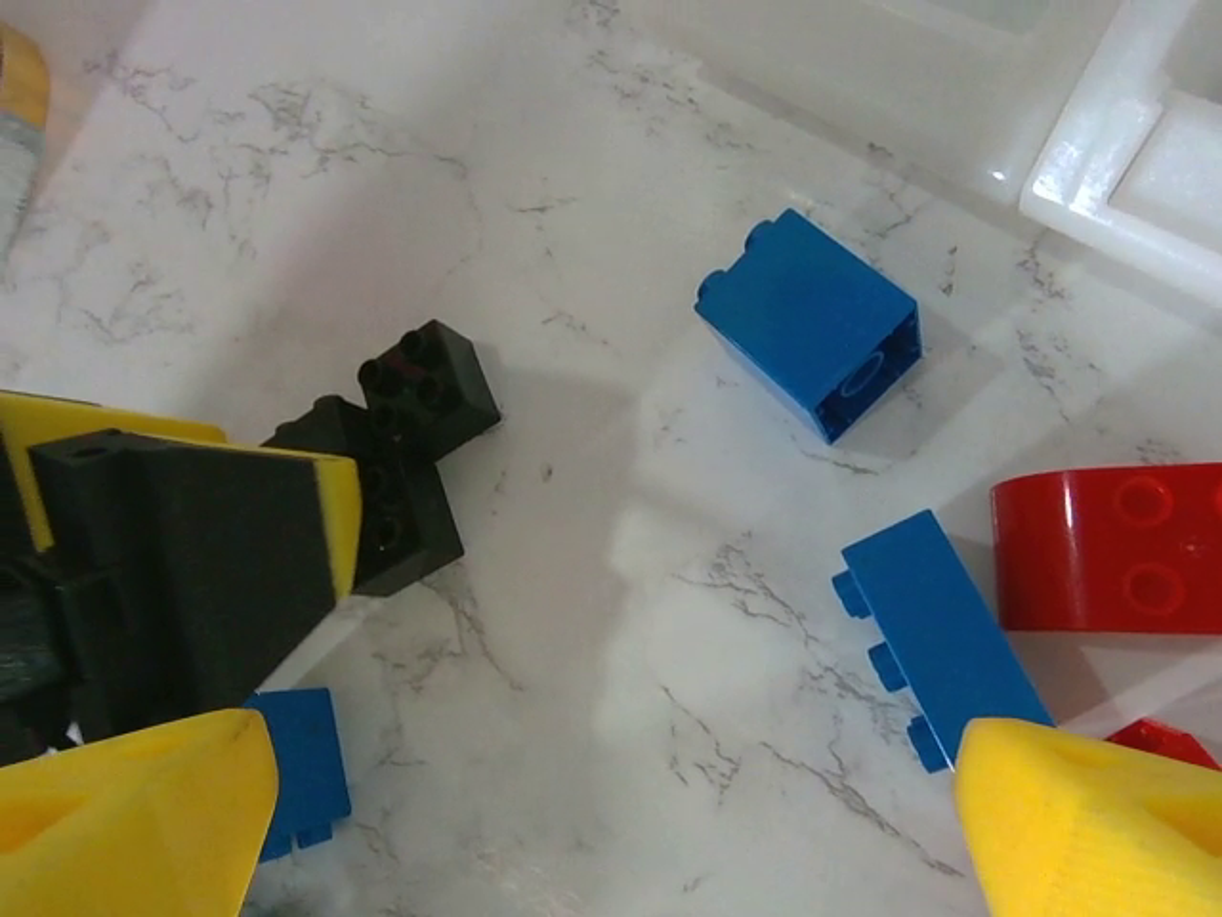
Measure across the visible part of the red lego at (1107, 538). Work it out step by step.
True span ≈ 3.1 cm
Edge pixels: (1107, 469), (1107, 631)
Span in pixels = 631 - 469 = 162 px
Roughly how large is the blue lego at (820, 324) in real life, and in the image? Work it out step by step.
True span ≈ 4.7 cm
Edge pixels: (744, 253), (888, 387)
Span in pixels = sqrt((888 - 744)^2 + (387 - 253)^2) = 197 px
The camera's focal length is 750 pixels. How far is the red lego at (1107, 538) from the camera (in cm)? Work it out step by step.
Depth = focal length * true span / span in pixels = 750 * 3.1 / 162 = 14.4 cm
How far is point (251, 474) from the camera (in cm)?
15.1
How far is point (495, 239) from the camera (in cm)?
24.5
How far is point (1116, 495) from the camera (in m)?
0.141
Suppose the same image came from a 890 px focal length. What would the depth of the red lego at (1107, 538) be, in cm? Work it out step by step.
Depth = focal length * true span / span in pixels = 890 * 3.1 / 162 = 17.0 cm
